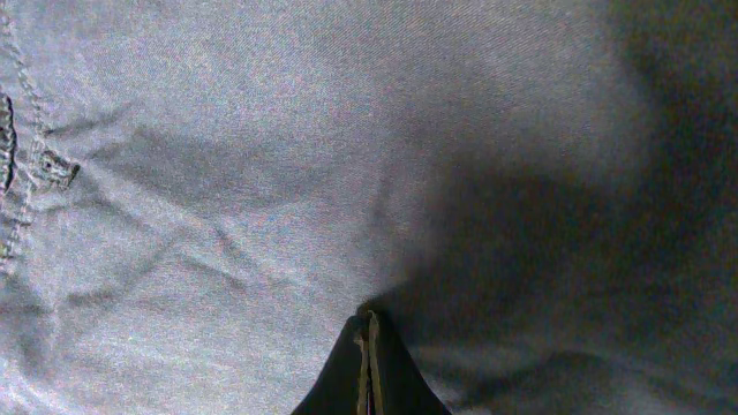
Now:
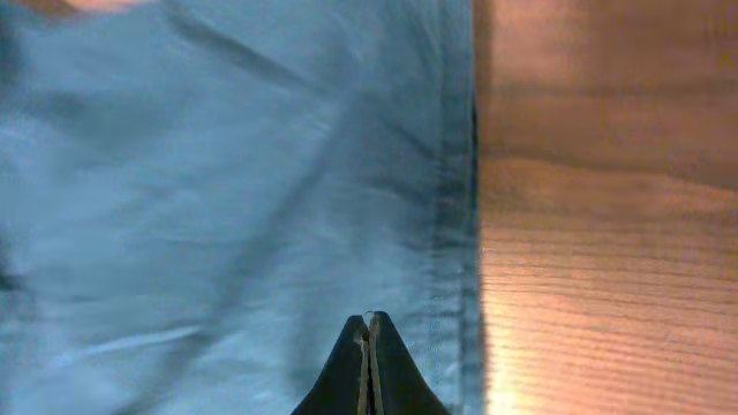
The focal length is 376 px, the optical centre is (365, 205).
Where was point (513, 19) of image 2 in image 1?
out of view
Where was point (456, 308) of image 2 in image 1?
out of view
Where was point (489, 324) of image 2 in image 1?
out of view
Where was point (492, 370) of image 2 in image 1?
out of view
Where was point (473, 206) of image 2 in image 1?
out of view
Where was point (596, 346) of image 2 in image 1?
out of view
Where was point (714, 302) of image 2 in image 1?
out of view
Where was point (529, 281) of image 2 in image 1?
out of view
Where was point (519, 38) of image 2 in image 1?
out of view
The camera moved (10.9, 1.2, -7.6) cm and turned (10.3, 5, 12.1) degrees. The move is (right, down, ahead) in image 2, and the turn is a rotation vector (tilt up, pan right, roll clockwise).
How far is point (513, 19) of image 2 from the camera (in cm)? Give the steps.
Same point in image 1: out of view, so can't triangulate
Depth by eye ≈ 14.8 cm
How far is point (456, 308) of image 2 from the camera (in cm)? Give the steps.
Same point in image 1: out of view, so can't triangulate
Depth by eye ≈ 15.5 cm
